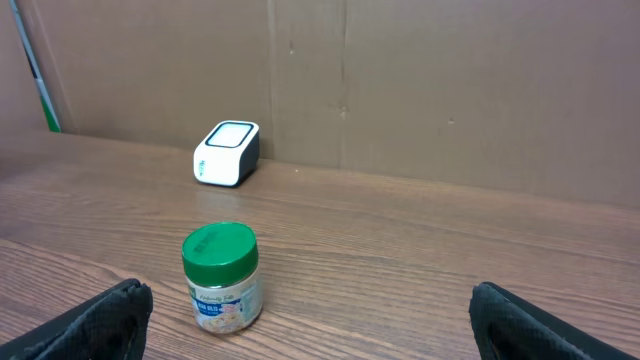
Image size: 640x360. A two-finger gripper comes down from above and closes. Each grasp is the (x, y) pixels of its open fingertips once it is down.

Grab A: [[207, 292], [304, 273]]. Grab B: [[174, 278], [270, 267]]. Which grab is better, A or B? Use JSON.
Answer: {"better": "B", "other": "finger_hits_object"}

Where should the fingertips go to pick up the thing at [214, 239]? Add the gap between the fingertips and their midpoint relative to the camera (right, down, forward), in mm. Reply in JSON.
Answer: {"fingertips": [[174, 279], [269, 259]], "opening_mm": 87, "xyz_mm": [-88, 85, 304]}

